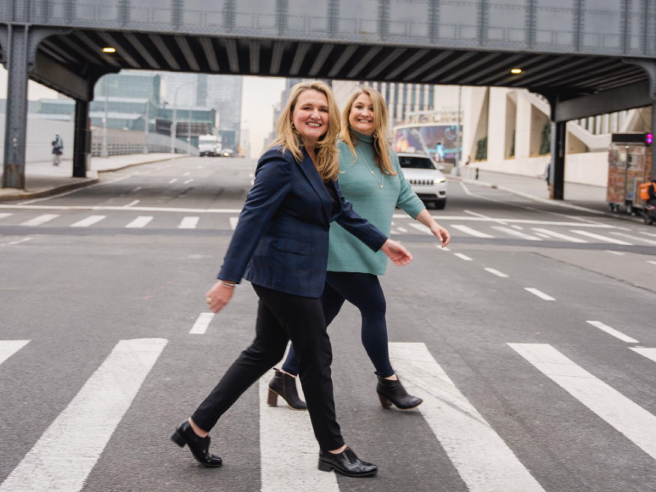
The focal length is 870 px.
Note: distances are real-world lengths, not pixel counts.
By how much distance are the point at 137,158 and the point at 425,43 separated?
45560mm

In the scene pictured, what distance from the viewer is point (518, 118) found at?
75991 millimetres

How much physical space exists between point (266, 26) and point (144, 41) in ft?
16.4

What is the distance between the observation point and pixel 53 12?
27616mm

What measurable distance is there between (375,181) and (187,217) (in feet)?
57.8

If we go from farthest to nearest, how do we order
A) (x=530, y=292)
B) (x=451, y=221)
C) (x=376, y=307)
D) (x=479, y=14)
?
(x=479, y=14), (x=451, y=221), (x=530, y=292), (x=376, y=307)

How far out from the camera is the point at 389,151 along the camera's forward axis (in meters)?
5.44

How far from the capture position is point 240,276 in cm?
414

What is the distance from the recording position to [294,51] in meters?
32.5

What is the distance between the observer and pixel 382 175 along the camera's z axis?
540 centimetres

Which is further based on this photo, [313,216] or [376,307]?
[376,307]

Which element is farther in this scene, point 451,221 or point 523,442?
point 451,221

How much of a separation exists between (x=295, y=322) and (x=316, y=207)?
561mm

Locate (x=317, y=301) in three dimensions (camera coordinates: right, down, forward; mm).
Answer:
(-49, 269, 4239)

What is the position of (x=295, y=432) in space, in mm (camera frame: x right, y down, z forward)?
(-183, 1057, 4966)

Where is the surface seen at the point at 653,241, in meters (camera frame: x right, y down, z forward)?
(7.62, -0.11, 20.47)

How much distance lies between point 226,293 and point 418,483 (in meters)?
1.29

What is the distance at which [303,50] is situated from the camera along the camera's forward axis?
3139 cm

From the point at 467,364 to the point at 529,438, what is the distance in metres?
1.88

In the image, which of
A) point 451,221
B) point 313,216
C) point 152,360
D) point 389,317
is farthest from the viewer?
point 451,221

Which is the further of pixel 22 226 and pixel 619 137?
pixel 619 137

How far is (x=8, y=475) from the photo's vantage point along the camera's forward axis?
413cm

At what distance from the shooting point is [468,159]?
76822 mm
